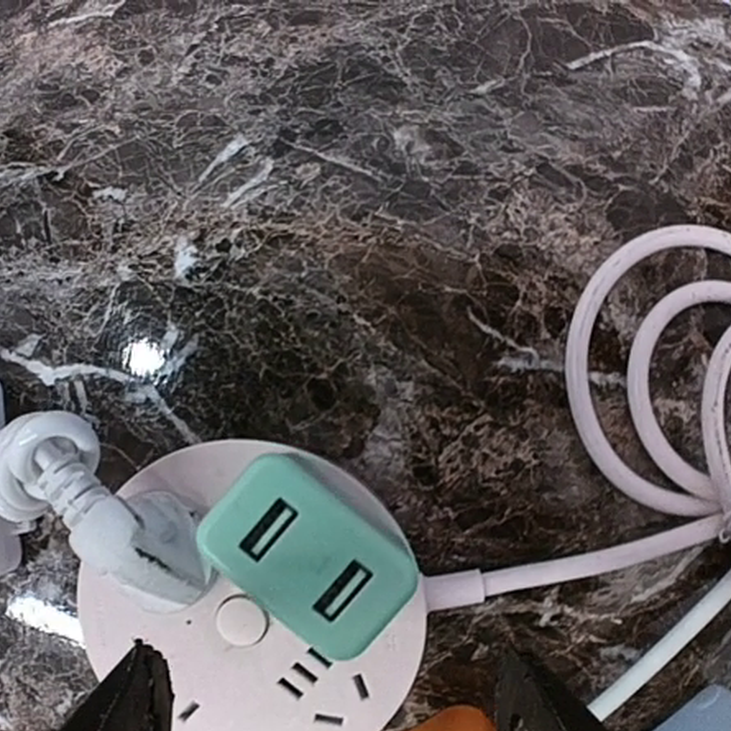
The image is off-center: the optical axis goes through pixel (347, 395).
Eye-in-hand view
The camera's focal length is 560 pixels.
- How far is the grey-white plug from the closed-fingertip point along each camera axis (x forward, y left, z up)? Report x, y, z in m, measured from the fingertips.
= [0.030, 0.049, 0.015]
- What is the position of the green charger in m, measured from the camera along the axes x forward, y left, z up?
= [0.101, 0.007, -0.030]
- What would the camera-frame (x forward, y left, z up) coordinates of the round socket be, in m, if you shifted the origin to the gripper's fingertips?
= [0.045, 0.018, -0.035]
